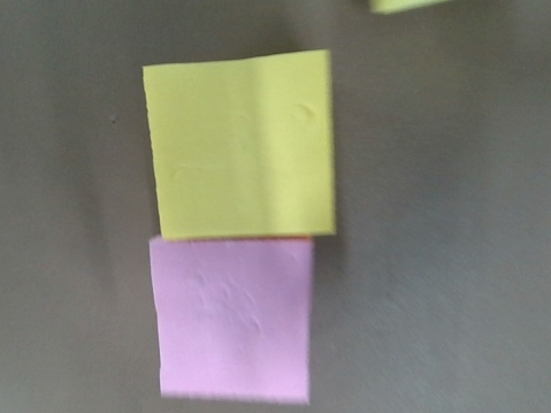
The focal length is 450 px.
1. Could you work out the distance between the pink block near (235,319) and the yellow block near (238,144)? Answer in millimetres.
about 65 mm
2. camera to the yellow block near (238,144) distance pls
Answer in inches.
about 6.0 in
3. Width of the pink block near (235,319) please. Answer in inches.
about 2.3 in
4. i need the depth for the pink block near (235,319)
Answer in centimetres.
about 17.0 cm
